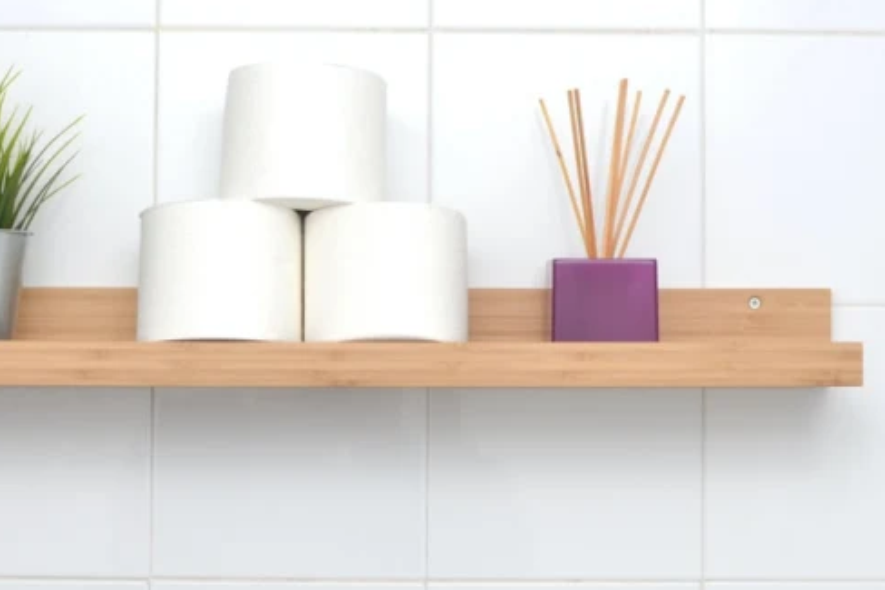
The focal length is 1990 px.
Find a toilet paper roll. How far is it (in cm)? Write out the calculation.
Pixel: (303, 135)
Edges: (223, 135), (385, 135)
Size in pixels = 385 - 223 = 162 px
True size ≈ 11.1 cm
Distance = focal length * true size / size in pixels = 1990 * 11.1 / 162 = 136.4 cm
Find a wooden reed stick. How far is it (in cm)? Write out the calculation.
Pixel: (613, 173)
Edges: (604, 256), (624, 78)
Size in pixels = sqrt((624 - 604)^2 + (256 - 78)^2) = 179 px
True size ≈ 12.9 cm
Distance = focal length * true size / size in pixels = 1990 * 12.9 / 179 = 143.4 cm
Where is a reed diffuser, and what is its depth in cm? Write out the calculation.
Pixel: (608, 236)
Edges: (599, 340), (621, 80)
Size in pixels = sqrt((621 - 599)^2 + (340 - 80)^2) = 261 px
True size ≈ 18.4 cm
Distance = focal length * true size / size in pixels = 1990 * 18.4 / 261 = 140.3 cm
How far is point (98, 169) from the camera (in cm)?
148.6
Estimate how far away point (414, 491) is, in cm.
146.5
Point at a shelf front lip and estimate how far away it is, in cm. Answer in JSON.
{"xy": [314, 365], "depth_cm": 134.6}
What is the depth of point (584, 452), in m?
1.468
